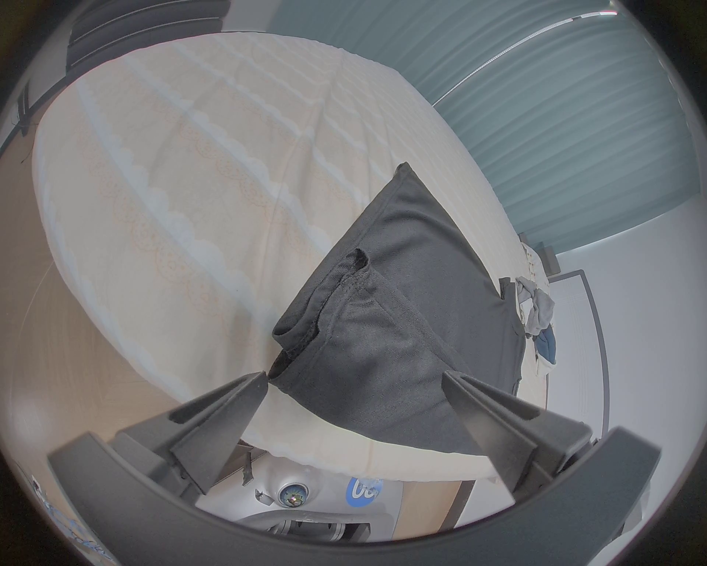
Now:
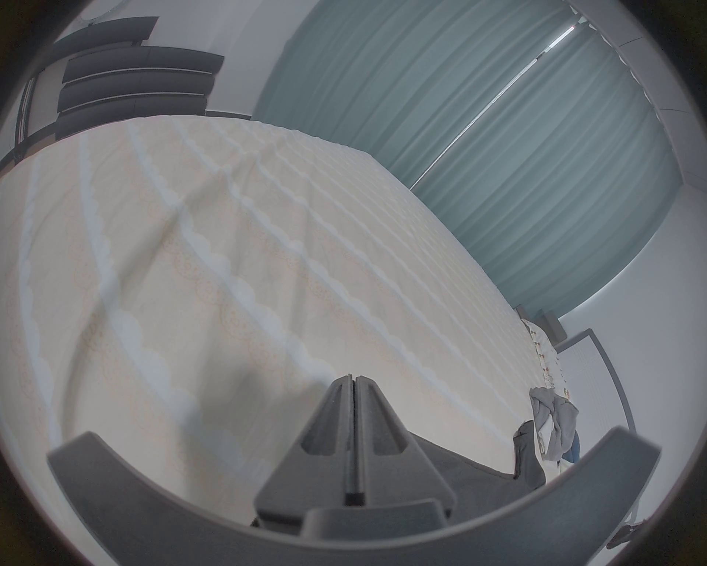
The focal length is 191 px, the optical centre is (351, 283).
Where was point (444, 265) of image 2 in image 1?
[457, 161]
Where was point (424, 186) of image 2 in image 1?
[447, 105]
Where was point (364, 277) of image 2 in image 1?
[410, 140]
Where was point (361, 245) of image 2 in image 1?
[406, 127]
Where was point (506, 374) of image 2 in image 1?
[496, 243]
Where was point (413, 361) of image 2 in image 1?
[436, 183]
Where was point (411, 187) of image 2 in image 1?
[434, 103]
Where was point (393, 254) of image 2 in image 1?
[423, 138]
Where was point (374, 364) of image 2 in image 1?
[419, 172]
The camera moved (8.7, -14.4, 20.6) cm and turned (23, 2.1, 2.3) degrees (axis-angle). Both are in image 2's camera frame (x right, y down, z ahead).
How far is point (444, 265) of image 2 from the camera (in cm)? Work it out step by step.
In image 1: (457, 161)
Lens distortion: too large to triangulate
Depth ≈ 46.6 cm
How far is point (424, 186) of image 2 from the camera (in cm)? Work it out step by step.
In image 1: (447, 105)
Lens distortion: too large to triangulate
Depth ≈ 117.5 cm
